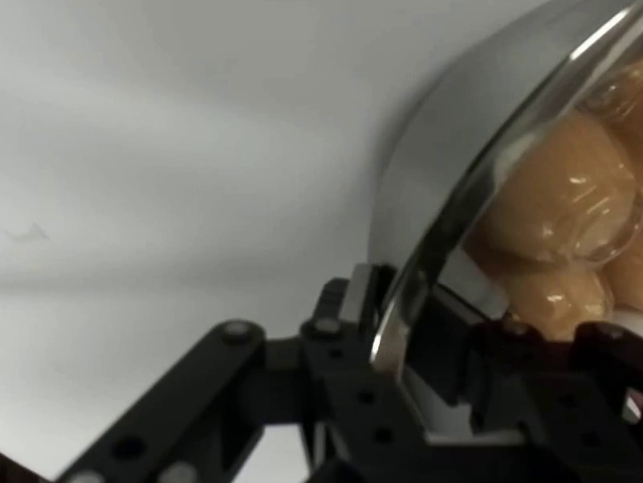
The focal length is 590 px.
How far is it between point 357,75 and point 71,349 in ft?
0.460

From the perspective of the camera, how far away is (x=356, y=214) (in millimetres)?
230

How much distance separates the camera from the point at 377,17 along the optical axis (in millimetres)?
186

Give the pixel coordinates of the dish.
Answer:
(446, 131)

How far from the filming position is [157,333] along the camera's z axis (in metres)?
0.222

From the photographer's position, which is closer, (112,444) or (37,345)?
(112,444)

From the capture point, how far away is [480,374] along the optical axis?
13.4cm

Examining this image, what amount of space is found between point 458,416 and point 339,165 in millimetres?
95

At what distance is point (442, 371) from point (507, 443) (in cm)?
5.5

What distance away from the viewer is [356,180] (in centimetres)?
22.1

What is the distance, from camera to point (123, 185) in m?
0.181

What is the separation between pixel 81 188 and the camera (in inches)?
6.91

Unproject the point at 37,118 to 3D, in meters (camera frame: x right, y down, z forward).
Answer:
(-0.079, -0.034, 0.159)

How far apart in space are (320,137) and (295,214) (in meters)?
0.031

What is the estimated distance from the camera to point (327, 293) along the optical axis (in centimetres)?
15.0

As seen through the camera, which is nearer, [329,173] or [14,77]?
[14,77]

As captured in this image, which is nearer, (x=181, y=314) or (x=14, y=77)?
(x=14, y=77)

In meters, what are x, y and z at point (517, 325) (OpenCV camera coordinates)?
(0.043, 0.019, 0.135)
